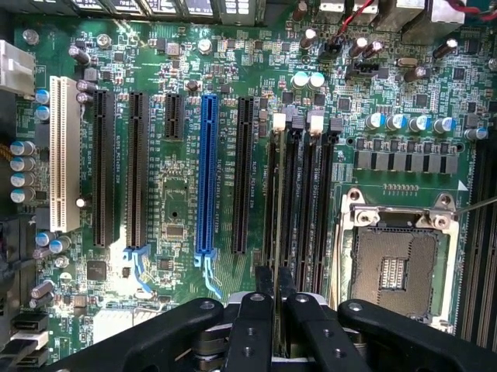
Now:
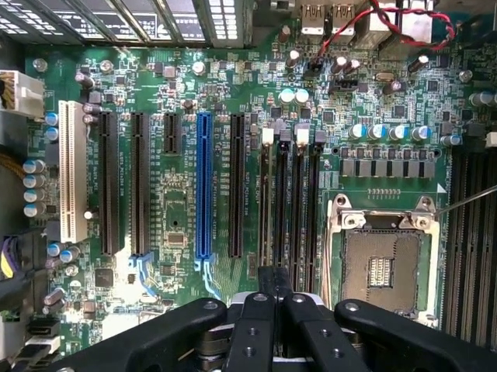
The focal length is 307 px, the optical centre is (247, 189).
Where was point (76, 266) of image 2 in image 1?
[67, 257]
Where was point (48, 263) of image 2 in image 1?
[36, 253]
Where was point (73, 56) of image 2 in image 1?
[67, 28]
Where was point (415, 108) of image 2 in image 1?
[438, 98]
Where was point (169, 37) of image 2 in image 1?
[174, 10]
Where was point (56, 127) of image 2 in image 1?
[47, 105]
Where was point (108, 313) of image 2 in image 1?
[100, 308]
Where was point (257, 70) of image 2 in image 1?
[268, 50]
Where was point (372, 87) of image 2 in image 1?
[393, 74]
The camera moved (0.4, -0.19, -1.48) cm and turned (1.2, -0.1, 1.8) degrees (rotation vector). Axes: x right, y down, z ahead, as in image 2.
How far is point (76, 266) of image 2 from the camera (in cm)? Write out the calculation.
Match in image 1: (67, 257)
Lens distortion: small
With the camera's turn undone = (67, 257) rotated by (-1.2, 0.1, -1.8) degrees = (69, 269)
Disparity in x = 69 − 76 = -7 px, too small to triangulate
Estimated depth ≈ 19.8 cm
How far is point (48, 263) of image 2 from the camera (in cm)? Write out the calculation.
Match in image 1: (36, 253)
Lens distortion: small
With the camera's turn undone = (36, 253) rotated by (-1.2, 0.1, -1.8) degrees = (38, 266)
Disparity in x = 38 − 48 = -10 px
Pixels from centre = 38 − 247 = -209 px
Depth = (focal length × move right − pixels from centre × move ahead) / disparity = (307 × 0.4 − (-209) × (-1.48)) / (-10) = (122.8 − 309.32) / (-10) = -186.52 / (-10) = 18.7 cm
